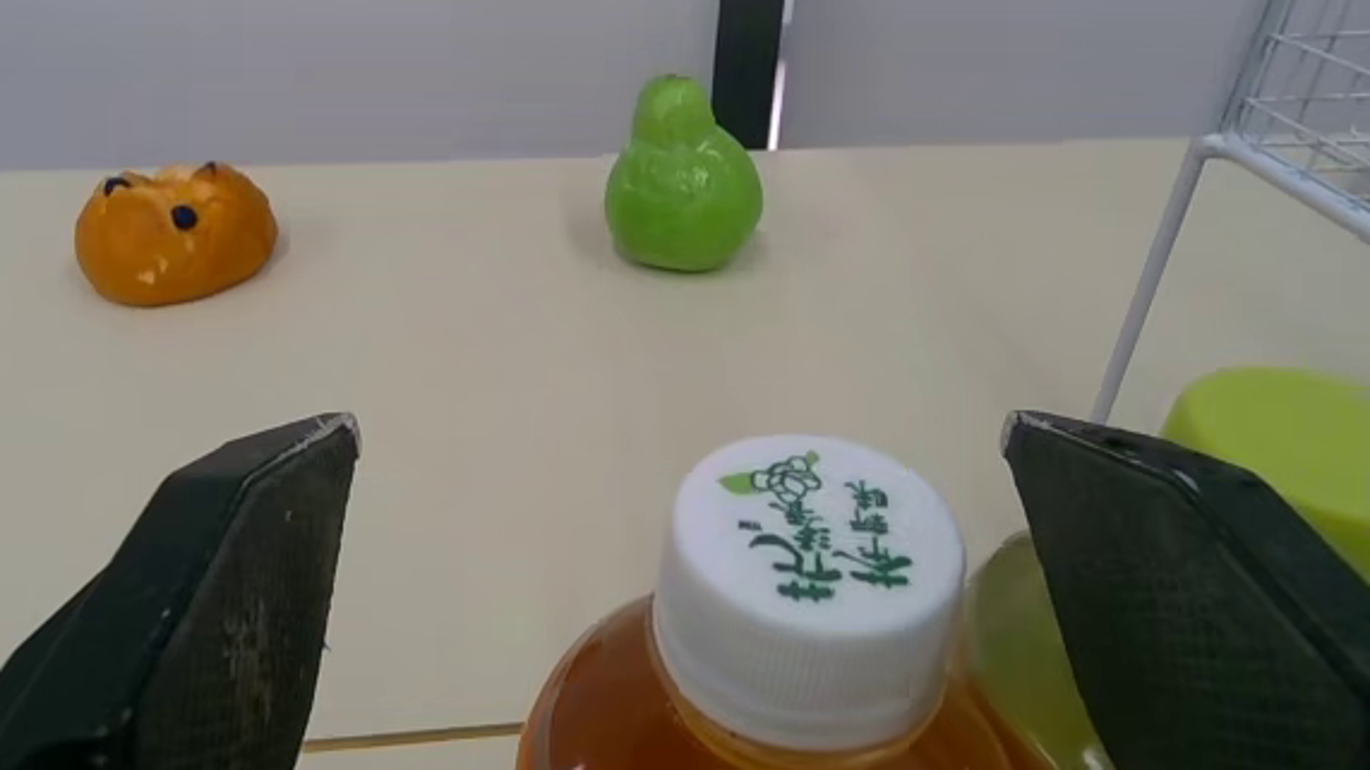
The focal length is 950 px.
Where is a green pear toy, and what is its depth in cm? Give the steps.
Location: (685, 185)
Edges: (658, 267), (713, 119)
Apparent size = sqrt((713 - 658)**2 + (267 - 119)**2) = 158 px
Real size ~ 7.2 cm
Depth = focal length * real size / apparent size = 950 * 7.2 / 158 = 43.3 cm
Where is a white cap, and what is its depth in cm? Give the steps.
Location: (812, 569)
Edges: (779, 744), (838, 440)
Apparent size = sqrt((838 - 779)**2 + (744 - 440)**2) = 310 px
Real size ~ 3.0 cm
Depth = focal length * real size / apparent size = 950 * 3.0 / 310 = 9.2 cm
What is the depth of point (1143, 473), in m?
0.078
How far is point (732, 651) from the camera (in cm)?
8.5
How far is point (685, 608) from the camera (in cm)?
8.9
